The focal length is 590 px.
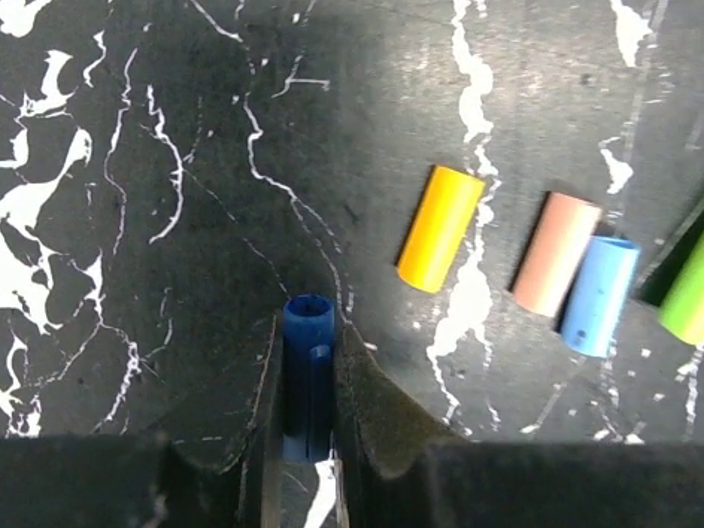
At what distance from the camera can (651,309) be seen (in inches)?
6.47

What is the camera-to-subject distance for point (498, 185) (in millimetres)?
153

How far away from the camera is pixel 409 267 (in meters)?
0.15

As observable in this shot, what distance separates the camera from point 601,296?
0.500 feet

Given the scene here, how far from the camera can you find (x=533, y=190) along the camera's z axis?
0.15 meters

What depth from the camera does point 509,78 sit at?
0.14 metres

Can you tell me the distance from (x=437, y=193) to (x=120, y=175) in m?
0.08

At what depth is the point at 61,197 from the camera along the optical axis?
0.492 feet

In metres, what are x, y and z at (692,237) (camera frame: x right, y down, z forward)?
(0.090, -0.007, 0.159)

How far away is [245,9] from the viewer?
0.14m

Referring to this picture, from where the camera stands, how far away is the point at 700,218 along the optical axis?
0.16m

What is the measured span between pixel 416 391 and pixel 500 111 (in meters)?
0.08

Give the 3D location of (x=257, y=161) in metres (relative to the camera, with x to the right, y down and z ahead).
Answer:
(-0.024, -0.026, 0.149)

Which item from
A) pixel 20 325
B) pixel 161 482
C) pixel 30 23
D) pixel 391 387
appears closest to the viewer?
pixel 161 482

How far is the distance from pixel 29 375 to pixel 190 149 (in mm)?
83

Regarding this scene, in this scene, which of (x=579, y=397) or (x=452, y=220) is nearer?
(x=452, y=220)

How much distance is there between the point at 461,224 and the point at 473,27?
0.156ft

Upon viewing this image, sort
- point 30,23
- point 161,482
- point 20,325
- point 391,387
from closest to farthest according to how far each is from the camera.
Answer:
point 161,482
point 391,387
point 30,23
point 20,325

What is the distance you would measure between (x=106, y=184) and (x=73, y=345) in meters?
0.05

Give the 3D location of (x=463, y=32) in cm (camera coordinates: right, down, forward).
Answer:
(2.7, -5.6, 14.2)

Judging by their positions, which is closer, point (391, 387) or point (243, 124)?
point (391, 387)

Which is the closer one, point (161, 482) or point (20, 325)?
point (161, 482)

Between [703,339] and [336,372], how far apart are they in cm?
11.7
